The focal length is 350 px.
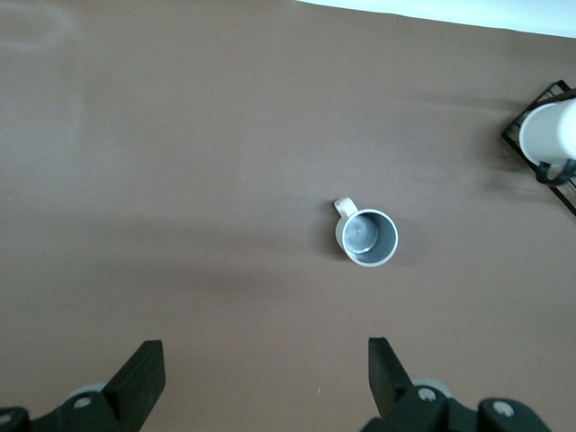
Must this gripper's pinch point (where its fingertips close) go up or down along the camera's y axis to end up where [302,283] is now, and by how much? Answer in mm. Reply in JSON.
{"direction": "down", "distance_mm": 55}

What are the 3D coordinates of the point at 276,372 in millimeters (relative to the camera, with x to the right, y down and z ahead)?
(-24, 274, 613)

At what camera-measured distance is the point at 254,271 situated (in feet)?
1.975

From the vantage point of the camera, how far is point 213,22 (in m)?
0.576

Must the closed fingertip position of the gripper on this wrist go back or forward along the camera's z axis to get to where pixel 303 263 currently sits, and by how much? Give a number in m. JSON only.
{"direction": "forward", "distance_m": 0.438}

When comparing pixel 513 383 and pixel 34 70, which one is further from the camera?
pixel 513 383

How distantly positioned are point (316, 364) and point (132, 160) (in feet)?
1.557

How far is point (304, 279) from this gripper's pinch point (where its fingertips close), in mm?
444

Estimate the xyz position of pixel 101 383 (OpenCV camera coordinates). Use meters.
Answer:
(-0.335, 0.295, 0.611)

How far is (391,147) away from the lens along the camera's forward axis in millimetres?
590

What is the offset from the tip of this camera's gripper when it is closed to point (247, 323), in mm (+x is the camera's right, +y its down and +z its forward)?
(-63, 126, 444)

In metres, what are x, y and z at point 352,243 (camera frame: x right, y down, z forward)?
(0.106, 0.044, 0.593)

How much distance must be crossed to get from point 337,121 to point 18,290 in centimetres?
62.5

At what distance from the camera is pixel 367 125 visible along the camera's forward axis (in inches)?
23.14

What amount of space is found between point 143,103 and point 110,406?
1.868 ft

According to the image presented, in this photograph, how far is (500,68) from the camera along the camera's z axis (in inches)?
22.94

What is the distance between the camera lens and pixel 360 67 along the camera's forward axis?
1.910 ft

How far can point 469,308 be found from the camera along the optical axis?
608mm

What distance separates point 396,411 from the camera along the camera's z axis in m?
0.097

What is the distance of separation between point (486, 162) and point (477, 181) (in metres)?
0.035

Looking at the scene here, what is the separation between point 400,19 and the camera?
0.578m

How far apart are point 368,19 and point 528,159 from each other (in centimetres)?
35.0

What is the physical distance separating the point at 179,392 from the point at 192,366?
0.054m
